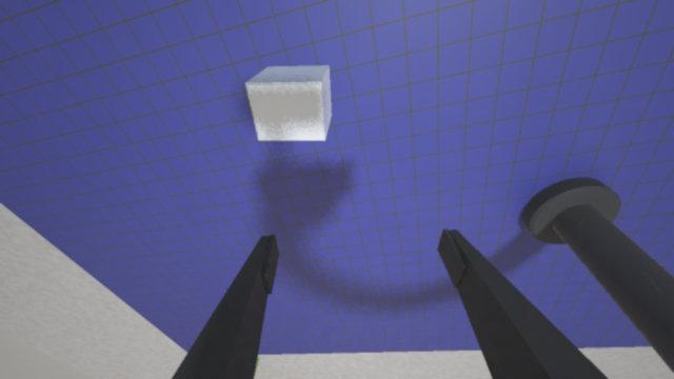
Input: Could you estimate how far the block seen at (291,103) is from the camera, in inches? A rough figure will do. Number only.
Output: 8
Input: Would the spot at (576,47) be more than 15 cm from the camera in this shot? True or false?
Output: true
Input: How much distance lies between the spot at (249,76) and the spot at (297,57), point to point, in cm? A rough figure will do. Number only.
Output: 5
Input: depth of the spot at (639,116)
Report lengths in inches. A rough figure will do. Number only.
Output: 10
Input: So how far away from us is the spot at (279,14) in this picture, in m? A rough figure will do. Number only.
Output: 0.22
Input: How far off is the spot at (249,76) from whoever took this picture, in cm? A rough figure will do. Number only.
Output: 25
